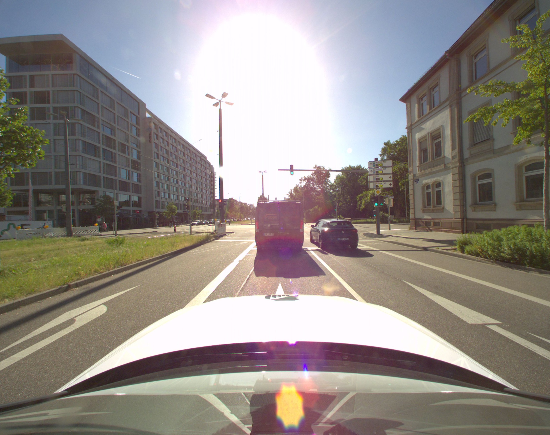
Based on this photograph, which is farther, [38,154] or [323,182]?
[323,182]

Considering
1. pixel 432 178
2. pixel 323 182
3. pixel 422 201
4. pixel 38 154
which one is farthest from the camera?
pixel 323 182

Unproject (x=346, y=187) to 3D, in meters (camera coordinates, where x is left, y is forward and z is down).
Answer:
(-23.98, 72.77, -9.96)

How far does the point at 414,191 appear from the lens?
18.3m

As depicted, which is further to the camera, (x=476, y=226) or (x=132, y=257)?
(x=476, y=226)

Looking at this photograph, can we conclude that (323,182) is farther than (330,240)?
Yes

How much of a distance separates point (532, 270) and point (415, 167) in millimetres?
14758

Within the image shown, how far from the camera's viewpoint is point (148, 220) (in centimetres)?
5830

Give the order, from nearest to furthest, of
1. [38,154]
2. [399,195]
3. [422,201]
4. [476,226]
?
[38,154], [476,226], [422,201], [399,195]

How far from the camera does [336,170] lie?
17.3 metres

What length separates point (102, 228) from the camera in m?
35.8

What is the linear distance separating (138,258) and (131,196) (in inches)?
2256

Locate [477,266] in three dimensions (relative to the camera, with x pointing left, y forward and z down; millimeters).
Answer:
(-5873, 6069, 1453)

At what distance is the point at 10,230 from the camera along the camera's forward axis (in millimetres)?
24352

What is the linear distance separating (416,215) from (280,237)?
15.6 meters

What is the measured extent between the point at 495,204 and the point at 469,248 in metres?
6.90

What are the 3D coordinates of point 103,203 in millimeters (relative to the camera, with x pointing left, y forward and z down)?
(34227, 40200, -2426)

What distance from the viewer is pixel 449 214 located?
14645 mm

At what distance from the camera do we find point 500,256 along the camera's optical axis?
634 cm

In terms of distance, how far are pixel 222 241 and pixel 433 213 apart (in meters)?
16.2

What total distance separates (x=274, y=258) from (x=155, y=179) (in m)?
65.0

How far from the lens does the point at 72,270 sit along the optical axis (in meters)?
5.40

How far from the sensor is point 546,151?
6249mm
